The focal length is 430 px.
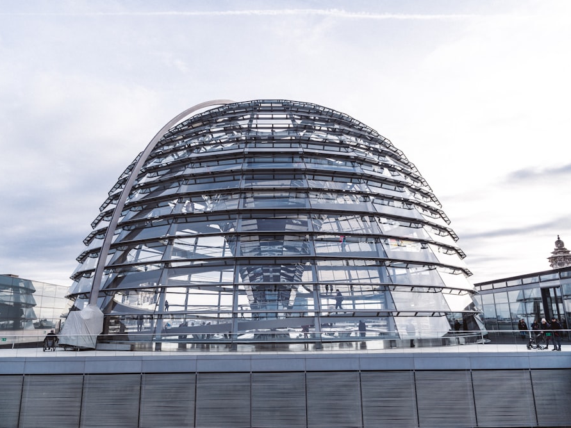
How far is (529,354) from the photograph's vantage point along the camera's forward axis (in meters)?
14.2

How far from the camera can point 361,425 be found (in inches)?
525

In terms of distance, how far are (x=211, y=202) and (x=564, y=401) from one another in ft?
49.8

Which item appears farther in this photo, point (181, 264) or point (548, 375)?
point (181, 264)

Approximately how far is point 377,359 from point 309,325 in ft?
10.8

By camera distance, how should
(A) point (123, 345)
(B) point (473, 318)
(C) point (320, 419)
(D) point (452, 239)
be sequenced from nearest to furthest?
(C) point (320, 419), (A) point (123, 345), (B) point (473, 318), (D) point (452, 239)

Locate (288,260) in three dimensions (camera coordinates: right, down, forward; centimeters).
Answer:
(13, 192, 1781)

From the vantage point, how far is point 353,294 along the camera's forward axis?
56.5 feet

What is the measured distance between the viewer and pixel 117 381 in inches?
531

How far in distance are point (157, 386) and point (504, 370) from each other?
36.6ft

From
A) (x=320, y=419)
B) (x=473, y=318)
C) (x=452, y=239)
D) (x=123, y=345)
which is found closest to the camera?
(x=320, y=419)

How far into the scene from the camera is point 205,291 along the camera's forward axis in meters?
17.0

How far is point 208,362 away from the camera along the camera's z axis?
13529 millimetres

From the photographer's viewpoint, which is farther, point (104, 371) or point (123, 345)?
point (123, 345)

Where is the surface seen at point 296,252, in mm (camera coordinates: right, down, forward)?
(456, 1609, 18162)

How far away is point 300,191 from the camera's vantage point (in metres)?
20.0

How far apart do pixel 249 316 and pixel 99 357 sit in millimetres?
5402

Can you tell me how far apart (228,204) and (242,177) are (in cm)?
188

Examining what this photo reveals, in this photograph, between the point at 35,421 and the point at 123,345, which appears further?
the point at 123,345

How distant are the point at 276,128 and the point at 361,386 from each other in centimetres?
1496

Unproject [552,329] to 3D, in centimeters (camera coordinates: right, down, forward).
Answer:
(1073, 462, 1756)

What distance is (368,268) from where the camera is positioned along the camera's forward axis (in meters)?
18.2

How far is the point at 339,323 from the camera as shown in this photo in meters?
16.3
